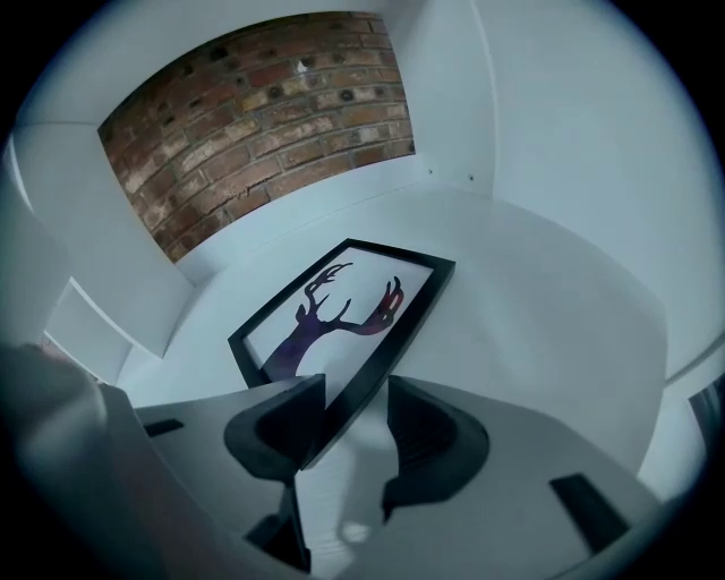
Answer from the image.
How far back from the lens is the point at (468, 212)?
24.6cm.

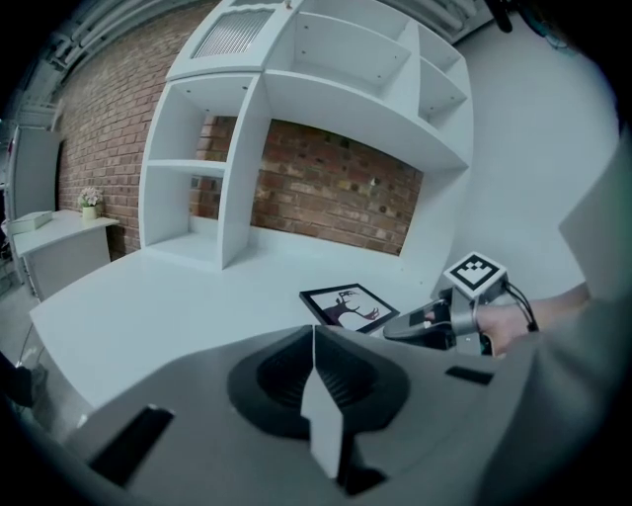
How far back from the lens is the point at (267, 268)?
42.3cm.

